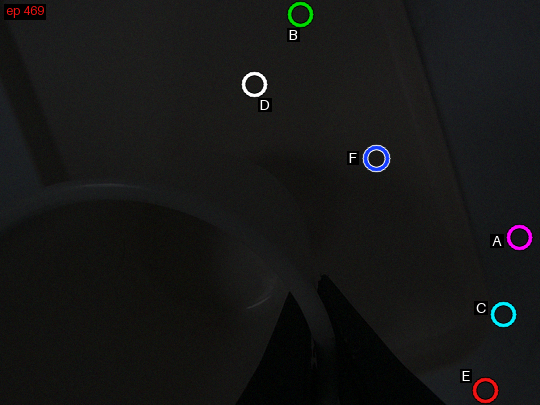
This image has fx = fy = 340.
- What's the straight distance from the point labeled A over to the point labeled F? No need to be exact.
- Estimated: 10 cm.
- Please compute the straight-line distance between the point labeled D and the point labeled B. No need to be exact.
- It's about 5 cm.
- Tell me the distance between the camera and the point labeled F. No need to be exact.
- Estimated at 20 cm.
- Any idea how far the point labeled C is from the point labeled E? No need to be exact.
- Around 5 cm, point to point.
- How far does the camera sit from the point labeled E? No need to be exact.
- About 20 cm from the camera.
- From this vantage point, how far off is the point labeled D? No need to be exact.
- 19 cm, roughly.
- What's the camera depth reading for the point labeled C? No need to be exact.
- Maybe 20 cm.
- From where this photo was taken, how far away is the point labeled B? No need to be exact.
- About 19 cm from the camera.
